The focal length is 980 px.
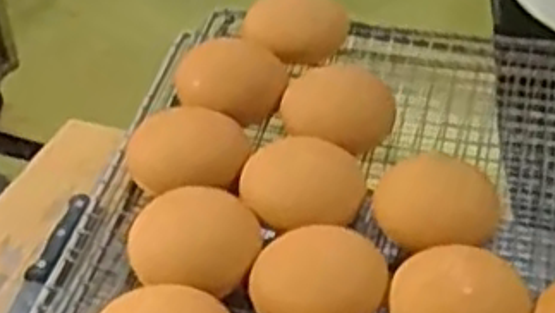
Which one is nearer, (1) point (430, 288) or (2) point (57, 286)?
(1) point (430, 288)

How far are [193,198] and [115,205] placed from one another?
98 millimetres

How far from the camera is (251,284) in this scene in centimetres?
71.2

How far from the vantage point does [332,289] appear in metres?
0.693

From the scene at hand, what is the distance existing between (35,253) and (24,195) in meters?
0.061

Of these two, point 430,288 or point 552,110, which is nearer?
point 430,288

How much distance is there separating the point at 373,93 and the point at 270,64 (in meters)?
0.095

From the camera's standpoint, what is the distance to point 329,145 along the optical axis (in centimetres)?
80.3

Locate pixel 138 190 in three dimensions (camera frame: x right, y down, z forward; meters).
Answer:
(-0.115, 0.028, 0.817)

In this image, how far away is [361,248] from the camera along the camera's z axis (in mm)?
701

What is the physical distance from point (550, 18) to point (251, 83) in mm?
437

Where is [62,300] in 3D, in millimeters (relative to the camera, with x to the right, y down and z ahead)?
(-164, 110, 754)

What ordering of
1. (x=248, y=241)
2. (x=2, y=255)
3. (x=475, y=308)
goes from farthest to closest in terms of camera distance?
1. (x=2, y=255)
2. (x=248, y=241)
3. (x=475, y=308)

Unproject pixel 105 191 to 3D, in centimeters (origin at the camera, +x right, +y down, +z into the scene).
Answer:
(-14.5, 3.0, 83.6)

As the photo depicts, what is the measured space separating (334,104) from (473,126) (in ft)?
0.457

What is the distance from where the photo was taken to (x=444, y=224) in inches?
29.53

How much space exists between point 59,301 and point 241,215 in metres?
0.154

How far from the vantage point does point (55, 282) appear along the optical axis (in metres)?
0.768

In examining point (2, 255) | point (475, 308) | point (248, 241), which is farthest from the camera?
point (2, 255)

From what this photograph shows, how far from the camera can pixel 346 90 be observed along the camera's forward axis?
0.850m

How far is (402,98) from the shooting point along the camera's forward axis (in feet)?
3.018

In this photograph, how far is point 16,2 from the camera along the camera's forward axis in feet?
9.141

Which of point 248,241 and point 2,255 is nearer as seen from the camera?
point 248,241
